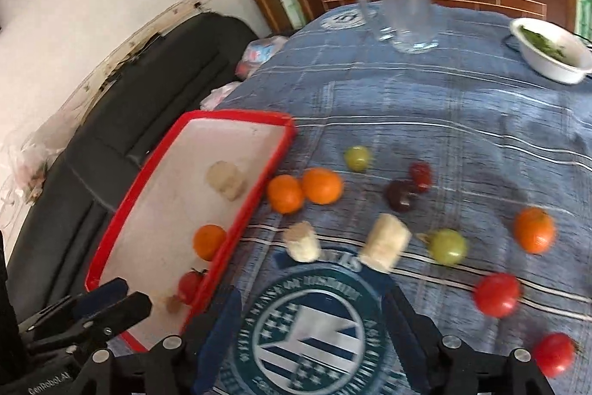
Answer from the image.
**Question:** After a quarter turn clockwise of the image, which of the large orange at (284,192) or the tomato at (497,293) lies closer to the left edge?
**Answer:** the tomato

**Question:** From the camera's view, the large orange at (284,192) is on which side of the tomato at (497,293): left or right?
**Answer:** left

**Question:** If I exchange the positions of the large orange at (284,192) and the tomato at (497,293), which way does the tomato at (497,293) travel in this photo, left or right?
**Answer:** left

**Question:** Looking from the bottom of the picture upward, is the tomato at (497,293) seen later than the large orange at (284,192)?
**Answer:** no

